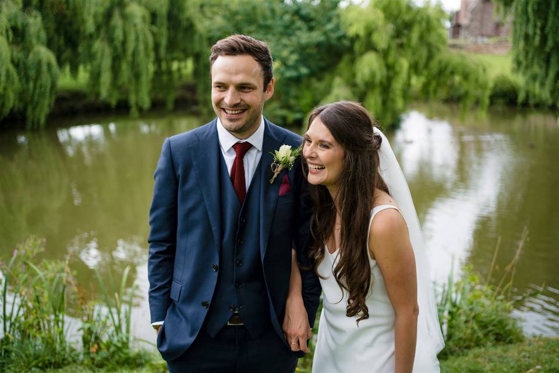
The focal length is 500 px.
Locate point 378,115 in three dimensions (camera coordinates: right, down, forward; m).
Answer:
(2.59, -1.86, 13.09)

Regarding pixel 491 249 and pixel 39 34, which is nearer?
pixel 491 249

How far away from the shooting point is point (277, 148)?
2.12 m

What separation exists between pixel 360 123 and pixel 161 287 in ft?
3.47

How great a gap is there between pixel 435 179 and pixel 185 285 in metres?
8.64

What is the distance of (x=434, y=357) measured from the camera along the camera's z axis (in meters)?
2.15

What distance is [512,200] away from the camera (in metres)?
8.55

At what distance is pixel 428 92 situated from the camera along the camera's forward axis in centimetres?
1382

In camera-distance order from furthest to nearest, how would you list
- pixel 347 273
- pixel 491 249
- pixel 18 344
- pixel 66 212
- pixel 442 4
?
pixel 442 4
pixel 66 212
pixel 491 249
pixel 18 344
pixel 347 273

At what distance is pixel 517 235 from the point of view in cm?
700

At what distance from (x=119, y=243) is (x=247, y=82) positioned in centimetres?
530

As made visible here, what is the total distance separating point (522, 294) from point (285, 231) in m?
4.34

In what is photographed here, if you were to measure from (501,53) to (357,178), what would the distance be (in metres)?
29.3

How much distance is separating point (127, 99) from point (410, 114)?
407 inches

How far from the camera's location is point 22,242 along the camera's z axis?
247 inches

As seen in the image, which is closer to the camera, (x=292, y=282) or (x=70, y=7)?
(x=292, y=282)

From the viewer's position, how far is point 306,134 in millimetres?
2021

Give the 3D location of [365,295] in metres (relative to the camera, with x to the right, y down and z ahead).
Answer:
(0.34, 0.43, 1.98)

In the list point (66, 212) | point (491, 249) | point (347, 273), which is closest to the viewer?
point (347, 273)

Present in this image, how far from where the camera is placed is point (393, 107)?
13.5 meters

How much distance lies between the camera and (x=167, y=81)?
15.0m

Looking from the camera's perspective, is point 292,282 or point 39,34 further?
point 39,34

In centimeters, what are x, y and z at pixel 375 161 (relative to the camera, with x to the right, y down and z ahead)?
(39, -10, 202)
